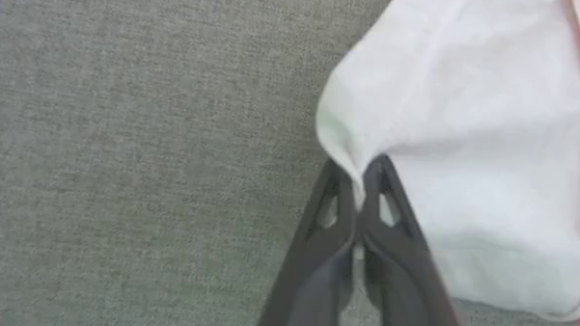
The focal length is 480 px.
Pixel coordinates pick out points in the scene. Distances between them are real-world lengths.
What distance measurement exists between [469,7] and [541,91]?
0.04 meters

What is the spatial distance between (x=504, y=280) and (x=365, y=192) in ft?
0.26

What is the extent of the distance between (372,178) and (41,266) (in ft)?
0.34

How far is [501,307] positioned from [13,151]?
0.525ft

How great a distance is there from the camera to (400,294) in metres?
0.07

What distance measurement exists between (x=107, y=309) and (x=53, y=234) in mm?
27

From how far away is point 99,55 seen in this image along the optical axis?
149 mm

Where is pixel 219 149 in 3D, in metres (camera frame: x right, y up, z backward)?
(-0.022, 0.005, -0.152)

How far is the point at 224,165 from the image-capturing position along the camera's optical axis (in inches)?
5.96

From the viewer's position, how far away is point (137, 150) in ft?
0.49

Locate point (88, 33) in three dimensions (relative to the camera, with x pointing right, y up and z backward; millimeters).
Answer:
(-62, 40, -150)

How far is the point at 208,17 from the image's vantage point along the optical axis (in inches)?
6.13

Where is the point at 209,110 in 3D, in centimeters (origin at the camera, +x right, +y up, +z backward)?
(-2.5, 1.7, -15.2)

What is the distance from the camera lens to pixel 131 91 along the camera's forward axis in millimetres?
150

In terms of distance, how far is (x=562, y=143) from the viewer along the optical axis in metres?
0.15

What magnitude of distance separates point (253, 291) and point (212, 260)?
16mm

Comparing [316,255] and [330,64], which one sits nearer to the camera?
[316,255]

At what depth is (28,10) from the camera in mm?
148

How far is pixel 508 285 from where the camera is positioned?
145 millimetres

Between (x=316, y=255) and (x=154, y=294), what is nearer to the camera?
(x=316, y=255)
